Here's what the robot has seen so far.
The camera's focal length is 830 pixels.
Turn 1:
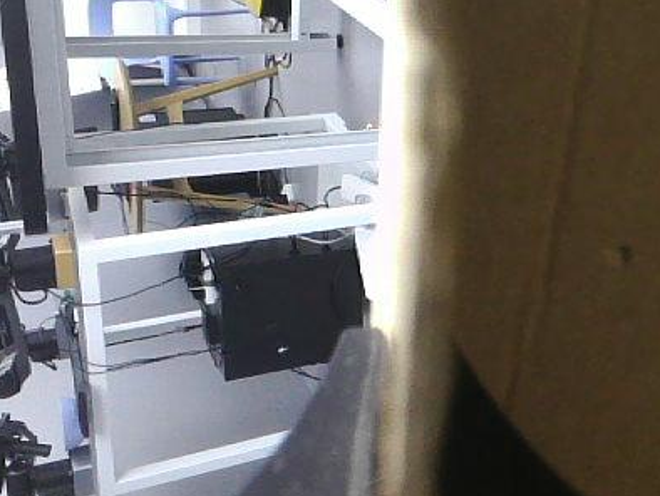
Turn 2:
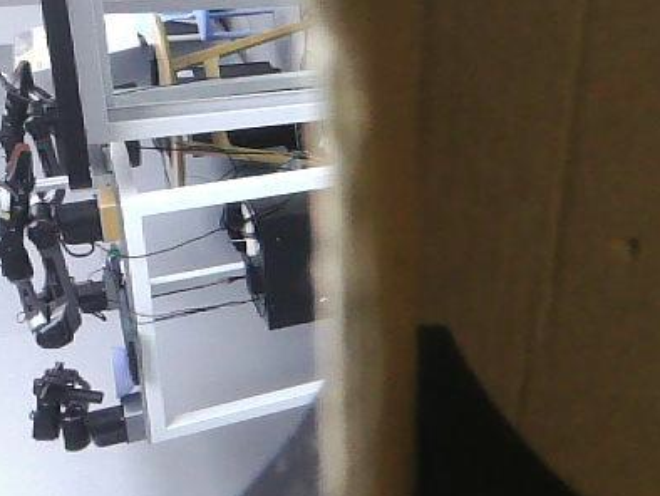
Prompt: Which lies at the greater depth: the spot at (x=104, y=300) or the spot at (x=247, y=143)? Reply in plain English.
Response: Of the two, the spot at (x=104, y=300) and the spot at (x=247, y=143), the farther is the spot at (x=247, y=143).

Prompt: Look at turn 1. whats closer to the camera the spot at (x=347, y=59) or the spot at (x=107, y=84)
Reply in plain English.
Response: Of the spot at (x=107, y=84) and the spot at (x=347, y=59), the one nearer the lens is the spot at (x=347, y=59).

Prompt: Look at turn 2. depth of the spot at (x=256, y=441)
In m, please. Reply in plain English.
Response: From where the picture was taken, the spot at (x=256, y=441) is about 2.96 meters away.

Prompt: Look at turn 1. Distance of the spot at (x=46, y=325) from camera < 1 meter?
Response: nope

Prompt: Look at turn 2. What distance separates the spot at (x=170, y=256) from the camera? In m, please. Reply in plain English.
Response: The estimated depth of the spot at (x=170, y=256) from the camera is 2.61 meters.

